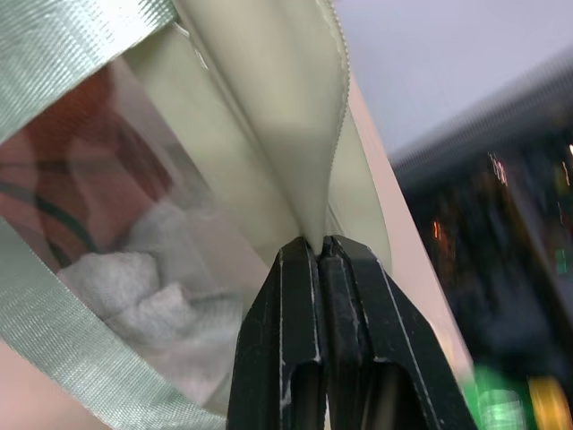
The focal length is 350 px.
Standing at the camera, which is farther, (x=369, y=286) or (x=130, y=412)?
(x=130, y=412)

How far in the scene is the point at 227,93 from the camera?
8.5cm

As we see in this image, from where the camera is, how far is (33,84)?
0.241 ft

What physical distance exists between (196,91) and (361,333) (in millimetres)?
68

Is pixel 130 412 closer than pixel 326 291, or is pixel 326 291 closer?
pixel 326 291

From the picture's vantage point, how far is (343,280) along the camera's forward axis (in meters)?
0.071

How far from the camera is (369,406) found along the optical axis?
6.1cm

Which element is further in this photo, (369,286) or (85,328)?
(85,328)

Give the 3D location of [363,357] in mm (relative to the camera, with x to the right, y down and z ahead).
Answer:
(13, 24, 59)

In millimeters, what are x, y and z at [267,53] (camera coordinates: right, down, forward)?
(-4, -37, 79)

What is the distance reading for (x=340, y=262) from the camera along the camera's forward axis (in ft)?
0.249

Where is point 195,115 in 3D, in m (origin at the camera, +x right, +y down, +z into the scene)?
(-0.023, -0.026, 0.090)

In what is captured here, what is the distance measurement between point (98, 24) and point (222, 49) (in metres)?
0.027

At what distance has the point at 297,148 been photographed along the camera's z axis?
8.7cm

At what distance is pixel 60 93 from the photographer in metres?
0.076

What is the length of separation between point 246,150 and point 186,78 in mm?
23

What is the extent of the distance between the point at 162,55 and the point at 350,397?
3.37 inches

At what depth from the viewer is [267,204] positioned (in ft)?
0.319

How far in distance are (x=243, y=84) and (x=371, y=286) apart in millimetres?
54

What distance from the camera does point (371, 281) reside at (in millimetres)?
70

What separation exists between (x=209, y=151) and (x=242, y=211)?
19 millimetres
